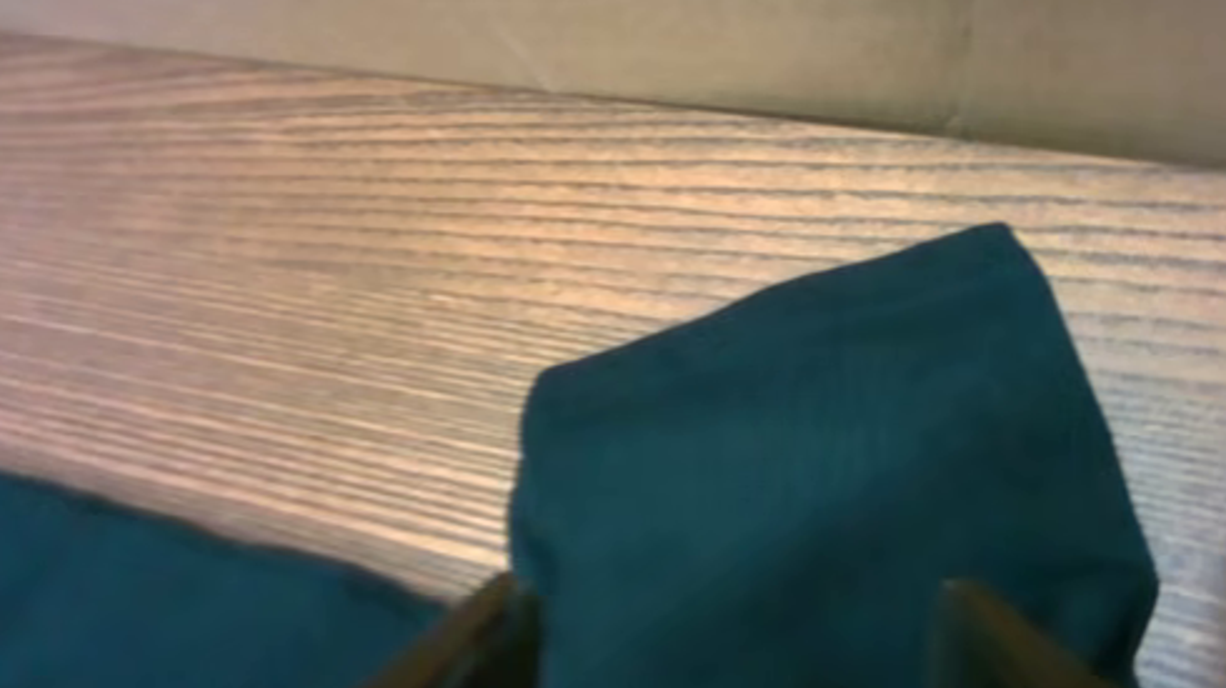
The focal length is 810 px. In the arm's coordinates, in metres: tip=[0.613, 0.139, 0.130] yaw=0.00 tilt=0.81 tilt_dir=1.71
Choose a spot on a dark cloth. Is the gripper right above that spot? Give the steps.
Dark cloth: at (151, 641)
Going straight down, the gripper lands at: (800, 627)
Offset right in the image ≈ -0.194 m
Offset up in the image ≈ -0.006 m
Image right, in the arm's axes = (cos(yaw), sin(yaw)) = (cos(0.00), sin(0.00)) = (1.000, 0.000)
Image up, in the arm's axes = (-sin(yaw), cos(yaw)) = (0.000, 1.000)
Move = offset right × image right + offset up × image up = -0.194 × (1.000, 0.000) + (-0.006) × (0.000, 1.000) = (-0.194, -0.006) m
Goal = tip + move = (0.613, 0.139) + (-0.194, -0.006) = (0.419, 0.133) m
Length of the move = √((-0.194)² + (-0.006)²) = 0.194 m
Lined up (within 0.02 m)? 0.194 ≥ 0.02, so no
